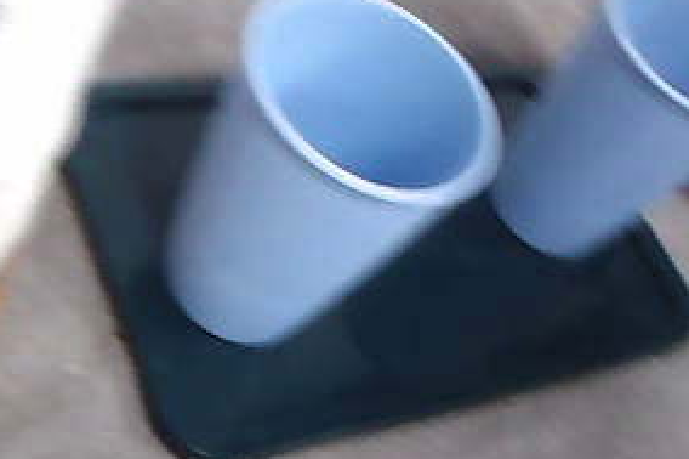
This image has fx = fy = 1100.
If an object sitting exactly at the photo's centre swapped places with the dark tray near (471, 319), which way would that object move, left or right?
Right

Pulling the dark tray near (471, 319) to centre it in the picture: is the leading edge its left or right side?
Left

